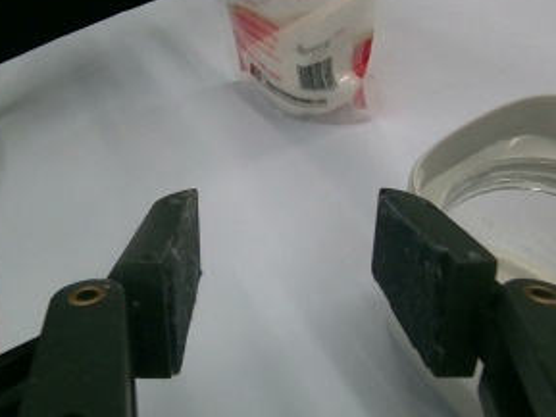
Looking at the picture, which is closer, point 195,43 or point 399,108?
point 399,108

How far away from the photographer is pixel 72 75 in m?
0.39

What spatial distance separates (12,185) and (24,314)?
0.12m

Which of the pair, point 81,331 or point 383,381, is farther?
point 383,381

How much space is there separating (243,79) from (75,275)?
197mm

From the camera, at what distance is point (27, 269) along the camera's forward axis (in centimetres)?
26.0

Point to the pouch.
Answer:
(301, 37)

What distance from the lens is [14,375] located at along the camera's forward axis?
64 millimetres

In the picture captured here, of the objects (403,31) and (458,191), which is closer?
(458,191)

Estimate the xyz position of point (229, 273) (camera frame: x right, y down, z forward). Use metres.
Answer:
(-0.027, 0.037, 0.235)

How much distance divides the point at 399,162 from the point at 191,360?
169 mm

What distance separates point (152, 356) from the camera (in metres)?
0.08

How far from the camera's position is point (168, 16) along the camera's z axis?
1.408 feet

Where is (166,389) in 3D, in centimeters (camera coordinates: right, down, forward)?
(-5.4, 8.8, 20.1)

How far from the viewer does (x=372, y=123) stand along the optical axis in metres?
0.29

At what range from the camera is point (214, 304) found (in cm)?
22.5

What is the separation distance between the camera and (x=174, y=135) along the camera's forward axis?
31.5 cm

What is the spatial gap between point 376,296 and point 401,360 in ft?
0.11
